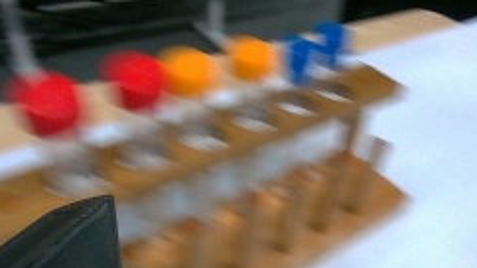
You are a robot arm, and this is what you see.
Q: Teleop here, how wide is the red cap near (133,69) so I can set the jaws?
Options: 0.042 m | 0.020 m | 0.009 m
A: 0.020 m
Q: How far is the red cap near (133,69) from me, looking through this camera?
Options: 0.309 m | 0.153 m
A: 0.153 m
